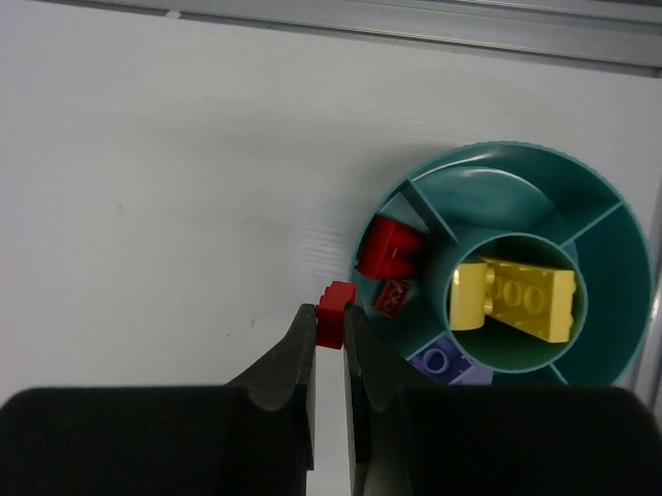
larger camera distance the small red lego located at column 334, row 308 or the yellow brick located at column 516, row 299:
yellow brick
the teal dish located at column 498, row 151 camera range (centimeters):
21.0
range to the surface at column 534, row 343 (centimeters):
18.8
camera range gap the surface at column 498, row 202 over the surface at column 555, row 289 (centimeters):
9.0
the teal dish located at column 498, row 151 to the small red lego located at column 334, row 308 straight line (centimeters):
13.0
camera range to the surface at column 271, row 204 (centimeters):
29.8
